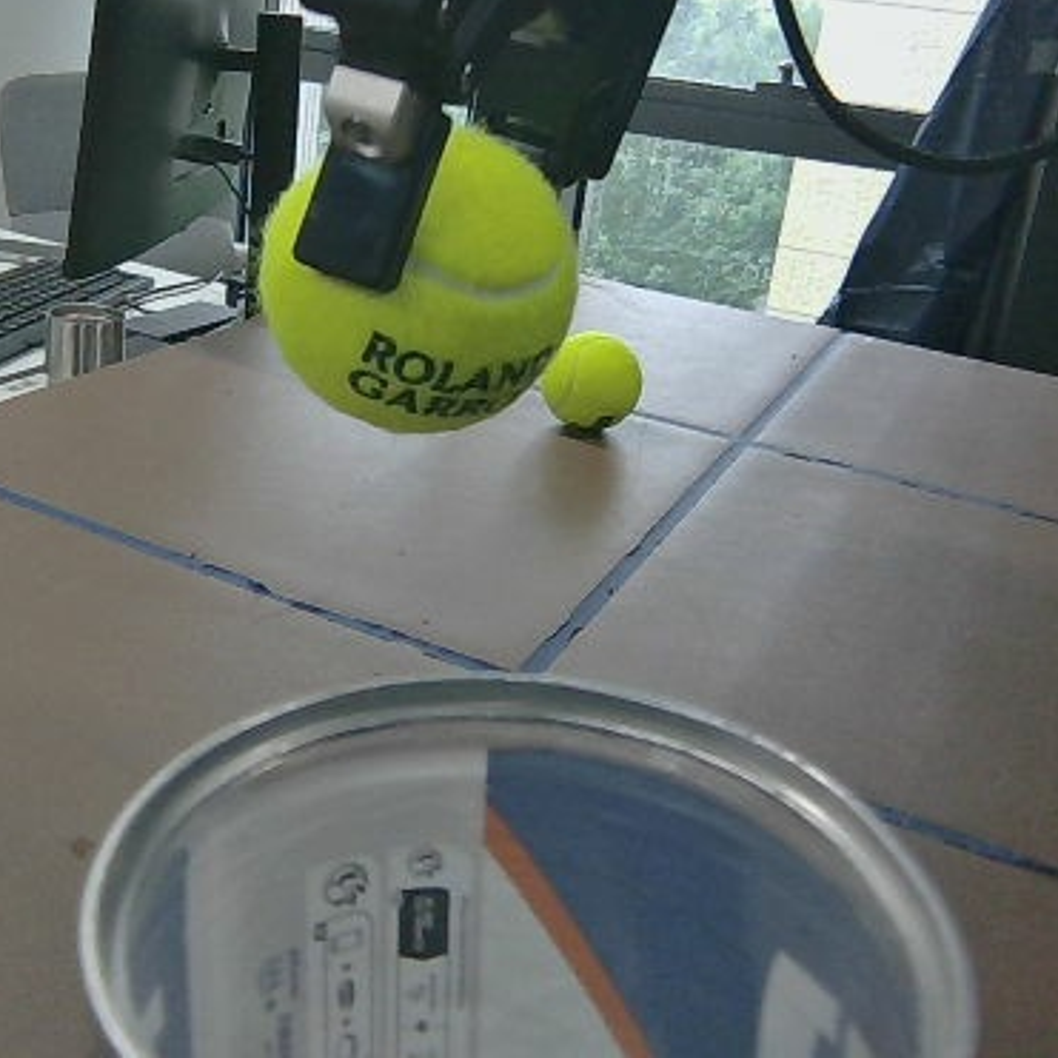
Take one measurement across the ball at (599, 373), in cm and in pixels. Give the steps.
Actual size ≈ 6.6 cm
Edge pixels: (558, 415), (628, 345)
Apparent size = √((628 - 558)² + (415 - 345)²) = 99 px
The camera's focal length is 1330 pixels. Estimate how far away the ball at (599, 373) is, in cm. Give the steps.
Depth = focal length × actual size / apparent size = 1330 × 6.6 / 99 = 88.7 cm
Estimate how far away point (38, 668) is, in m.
0.55
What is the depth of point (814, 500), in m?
0.83
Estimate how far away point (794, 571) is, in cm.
71.9
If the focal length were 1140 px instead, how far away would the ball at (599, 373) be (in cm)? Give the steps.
Depth = focal length × actual size / apparent size = 1140 × 6.6 / 99 = 76.0 cm
